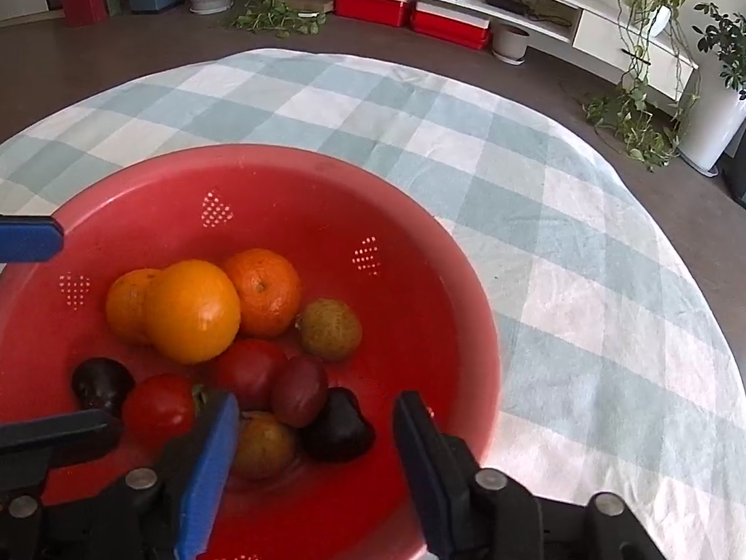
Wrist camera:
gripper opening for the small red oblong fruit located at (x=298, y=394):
1.9 centimeters
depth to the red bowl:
11.4 centimeters
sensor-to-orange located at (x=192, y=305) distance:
14.4 centimeters
